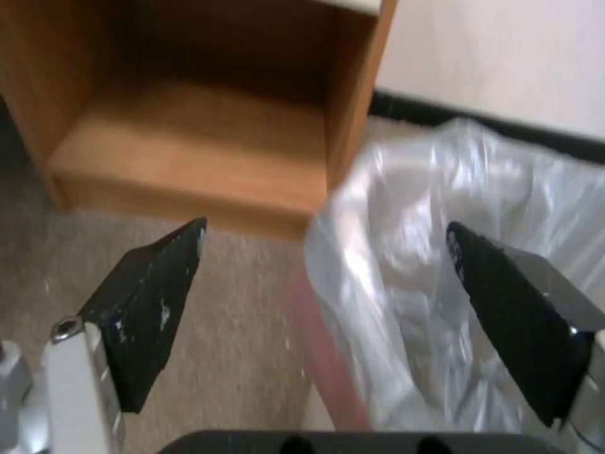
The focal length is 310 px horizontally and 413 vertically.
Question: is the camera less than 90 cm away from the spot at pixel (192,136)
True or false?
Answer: True

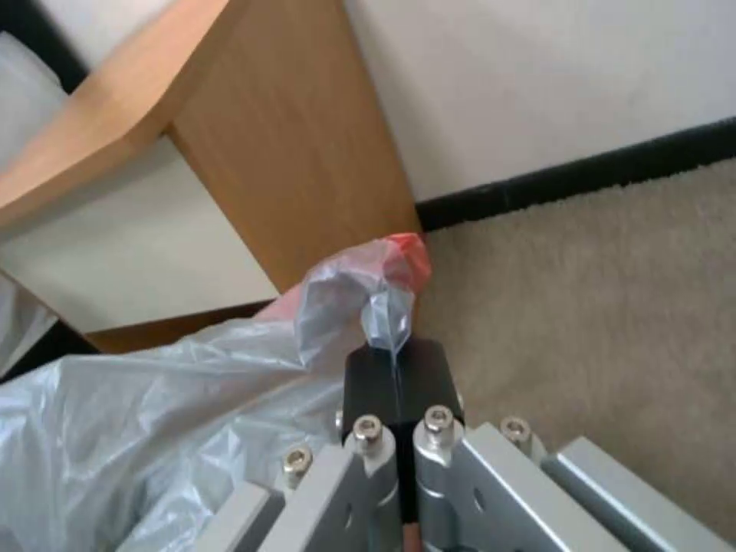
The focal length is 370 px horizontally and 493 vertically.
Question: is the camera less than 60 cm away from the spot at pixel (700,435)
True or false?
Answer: True

